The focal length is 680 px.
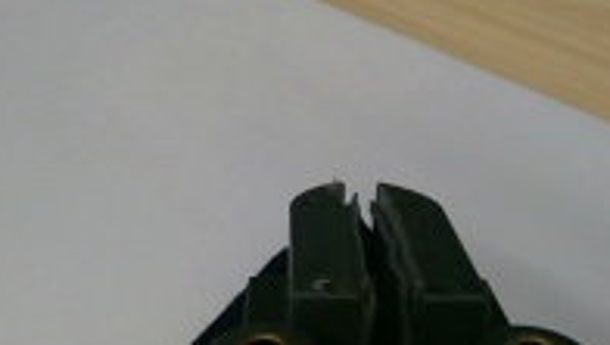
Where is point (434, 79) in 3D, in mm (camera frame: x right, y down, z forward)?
(52, -38, 277)

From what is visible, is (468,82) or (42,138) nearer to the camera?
(468,82)

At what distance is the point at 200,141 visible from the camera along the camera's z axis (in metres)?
0.281

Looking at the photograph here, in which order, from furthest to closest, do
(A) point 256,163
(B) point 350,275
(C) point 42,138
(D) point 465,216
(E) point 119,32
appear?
(E) point 119,32, (C) point 42,138, (A) point 256,163, (D) point 465,216, (B) point 350,275

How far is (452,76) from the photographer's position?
0.904 feet

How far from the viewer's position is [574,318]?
0.669ft

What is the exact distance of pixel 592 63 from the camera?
0.296m

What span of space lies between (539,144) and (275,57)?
121 millimetres

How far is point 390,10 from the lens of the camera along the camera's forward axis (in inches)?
13.54

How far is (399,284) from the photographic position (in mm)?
82

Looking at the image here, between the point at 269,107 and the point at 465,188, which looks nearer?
the point at 465,188

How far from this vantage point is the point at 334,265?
0.084m

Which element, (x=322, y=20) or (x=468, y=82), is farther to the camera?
(x=322, y=20)

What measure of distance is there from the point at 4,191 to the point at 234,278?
0.119 m

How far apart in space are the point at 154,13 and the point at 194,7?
0.87 inches

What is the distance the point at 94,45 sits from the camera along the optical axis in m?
0.338

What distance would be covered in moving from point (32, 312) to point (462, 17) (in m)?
0.233

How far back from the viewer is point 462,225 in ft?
0.760

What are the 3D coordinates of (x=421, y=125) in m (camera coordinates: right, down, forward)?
(0.045, -0.018, 0.263)

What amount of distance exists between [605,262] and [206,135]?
0.158 metres

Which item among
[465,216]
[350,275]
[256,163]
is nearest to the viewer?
[350,275]

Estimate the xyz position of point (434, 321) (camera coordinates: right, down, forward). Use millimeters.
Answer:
(14, 17, 75)

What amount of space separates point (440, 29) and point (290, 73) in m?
0.082
